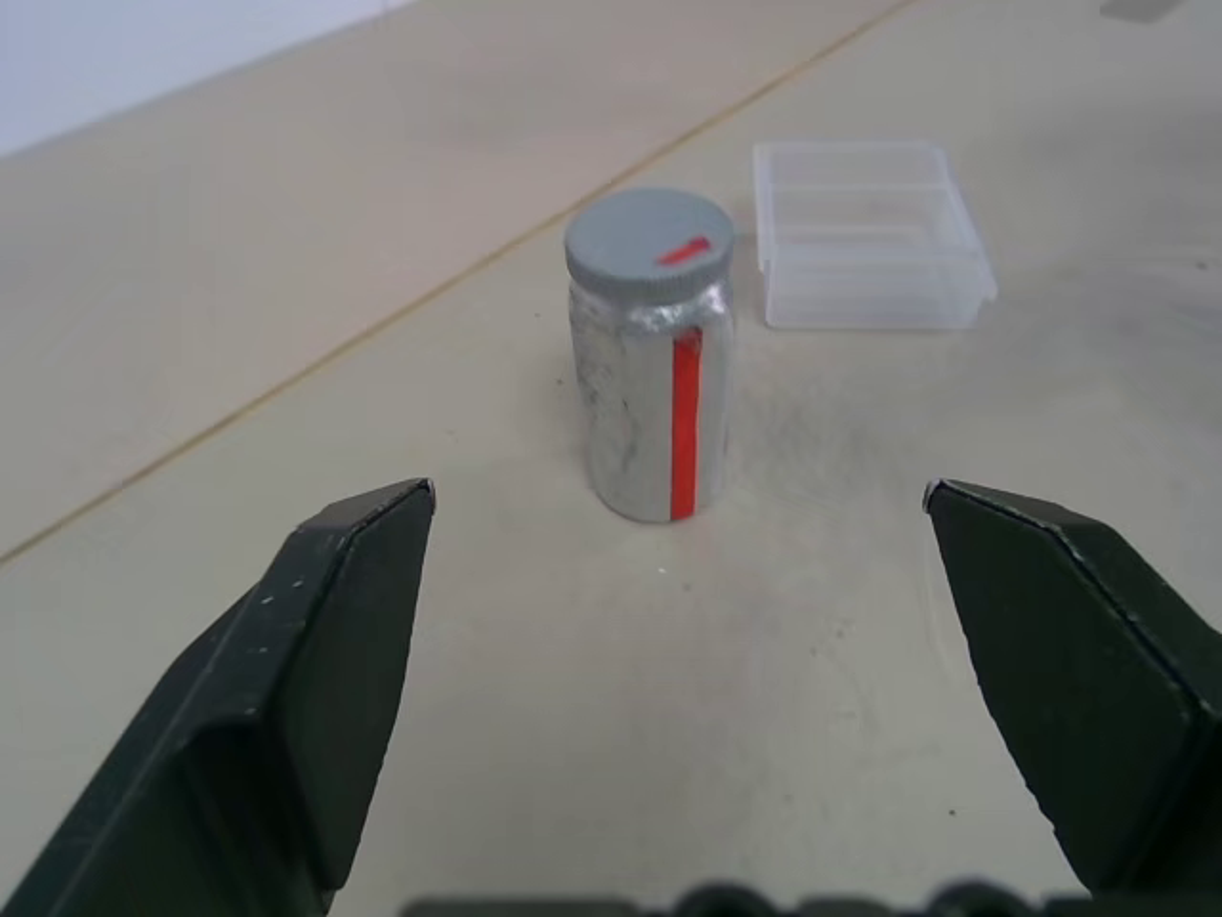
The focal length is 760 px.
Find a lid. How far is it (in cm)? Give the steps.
Position in the image: (642, 243)
Edge pixels: (566, 246), (732, 246)
Size in the image = 732 - 566 = 166 px
Actual size ≈ 4.9 cm
Depth = focal length * actual size / size in the image = 760 * 4.9 / 166 = 22.4 cm
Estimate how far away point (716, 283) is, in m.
0.220
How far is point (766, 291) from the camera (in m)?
0.349
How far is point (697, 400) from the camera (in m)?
0.240
